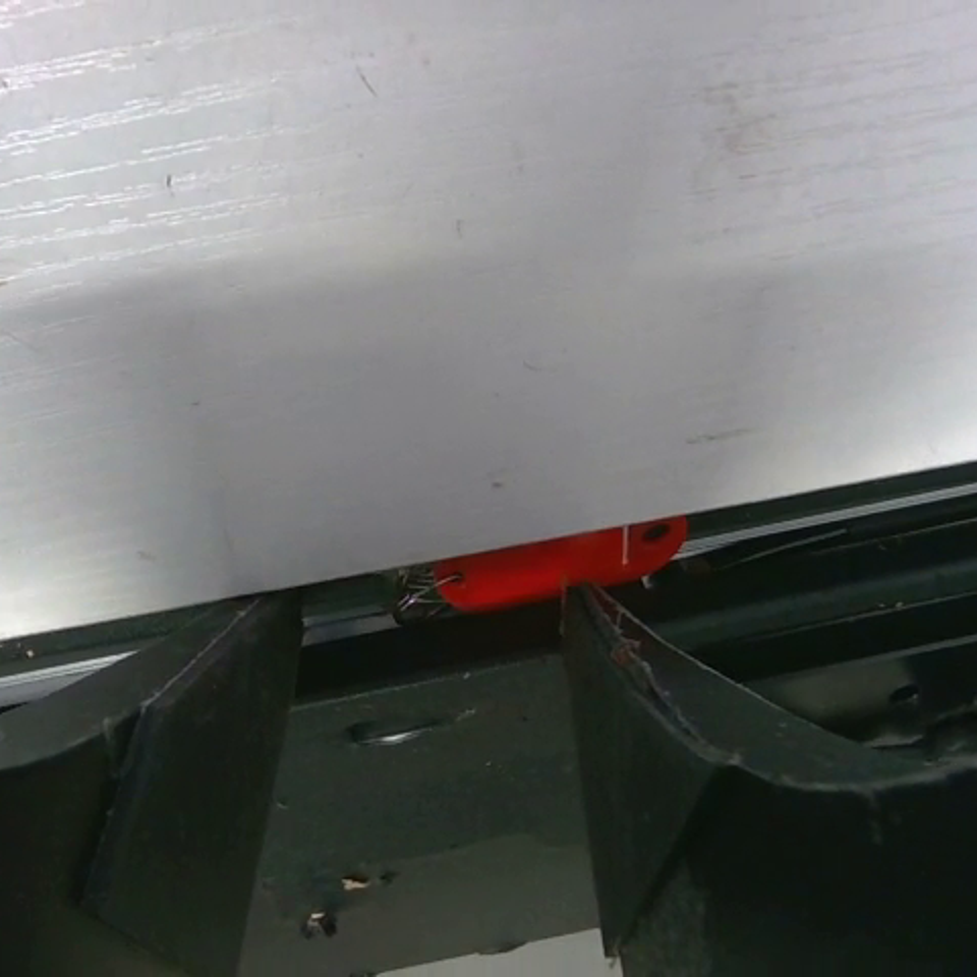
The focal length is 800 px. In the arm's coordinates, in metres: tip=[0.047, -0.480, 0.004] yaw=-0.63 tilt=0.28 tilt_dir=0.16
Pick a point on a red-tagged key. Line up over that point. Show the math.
Red-tagged key: at (520, 575)
Spot straight below the gripper: (426, 589)
Gap right in the picture ≈ 0.016 m
Gap up in the picture ≈ 0.005 m
Picture right, in the arm's axes = (cos(yaw), sin(yaw)) = (cos(-0.63), sin(-0.63)) = (0.808, -0.589)
Picture up, in the arm's axes = (-sin(yaw), cos(yaw)) = (0.589, 0.808)
Move = gap right · picture right + gap up · picture up = 0.016 · (0.808, -0.589) + 0.005 · (0.589, 0.808) = (0.016, -0.005) m
New position = tip + move = (0.047, -0.480) + (0.016, -0.005) = (0.063, -0.485) m
Distance to move = √(0.016² + (-0.005)²) = 0.017 m
Lined up before the move (within 0.02 m)? 0.017 < 0.02, so yes
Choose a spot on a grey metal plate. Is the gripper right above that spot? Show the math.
Grey metal plate: at (206, 300)
Spot straight below the gripper: (426, 589)
Gap right in the picture ≈ -0.027 m
Gap up in the picture ≈ 0.067 m
Picture right, in the arm's axes = (cos(yaw), sin(yaw)) = (cos(-0.63), sin(-0.63)) = (0.808, -0.589)
Picture up, in the arm's axes = (-sin(yaw), cos(yaw)) = (0.589, 0.808)
Move = gap right · picture right + gap up · picture up = -0.027 · (0.808, -0.589) + 0.067 · (0.589, 0.808) = (0.018, 0.070) m
New position = tip + move = (0.047, -0.480) + (0.018, 0.070) = (0.065, -0.410) m
Distance to move = √(0.018² + 0.070²) = 0.072 m
Lined up (within 0.02 m)? 0.072 ≥ 0.02, so no
